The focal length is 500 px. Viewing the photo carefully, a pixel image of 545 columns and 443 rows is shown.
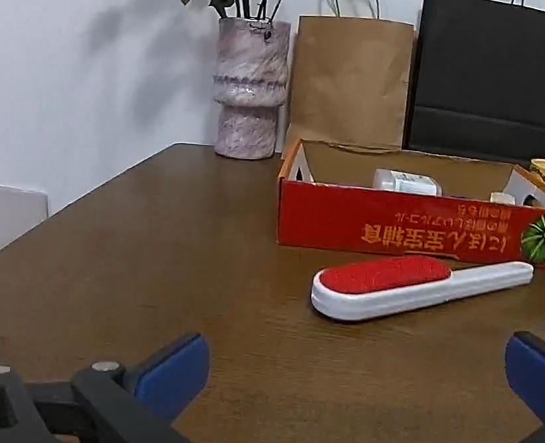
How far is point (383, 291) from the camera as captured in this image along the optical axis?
37.4cm

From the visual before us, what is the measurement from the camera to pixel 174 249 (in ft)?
1.61

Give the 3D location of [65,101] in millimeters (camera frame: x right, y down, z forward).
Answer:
(-465, -257, 1009)

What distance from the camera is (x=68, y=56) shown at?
0.98 metres

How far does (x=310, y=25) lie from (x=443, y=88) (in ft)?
0.87

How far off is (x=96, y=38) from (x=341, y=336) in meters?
0.86

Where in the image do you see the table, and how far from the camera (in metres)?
[128,276], 0.432 metres

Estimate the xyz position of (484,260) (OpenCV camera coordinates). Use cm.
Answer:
(22.4, 4.2, 49.3)

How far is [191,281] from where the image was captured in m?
0.43

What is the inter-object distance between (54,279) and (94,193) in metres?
0.24

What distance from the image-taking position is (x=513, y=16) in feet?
2.27

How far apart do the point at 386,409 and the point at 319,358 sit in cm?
6.7

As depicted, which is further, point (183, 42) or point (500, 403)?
point (183, 42)

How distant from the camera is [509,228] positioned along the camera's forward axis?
0.47 metres

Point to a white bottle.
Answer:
(405, 182)

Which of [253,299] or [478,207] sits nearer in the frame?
[253,299]

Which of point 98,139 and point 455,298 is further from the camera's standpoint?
point 98,139

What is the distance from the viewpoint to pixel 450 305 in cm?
41.1

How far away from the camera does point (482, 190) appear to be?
0.69 metres
